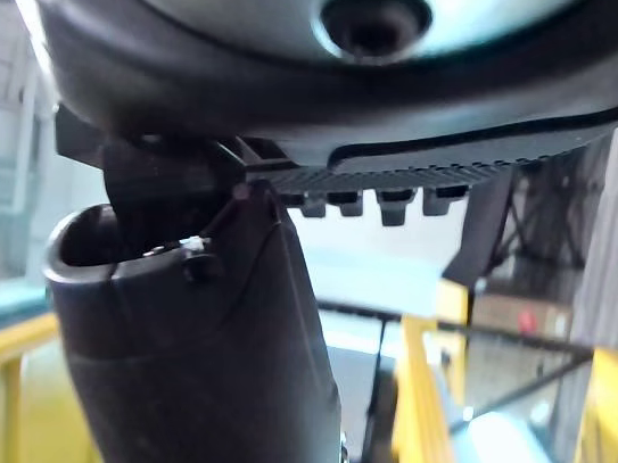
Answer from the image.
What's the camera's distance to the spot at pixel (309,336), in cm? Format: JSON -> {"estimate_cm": 6.9}
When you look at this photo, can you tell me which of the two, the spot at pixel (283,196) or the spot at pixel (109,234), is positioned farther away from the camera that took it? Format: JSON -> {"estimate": "spot at pixel (283,196)"}
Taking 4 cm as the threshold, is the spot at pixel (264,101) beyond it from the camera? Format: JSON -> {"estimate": true}
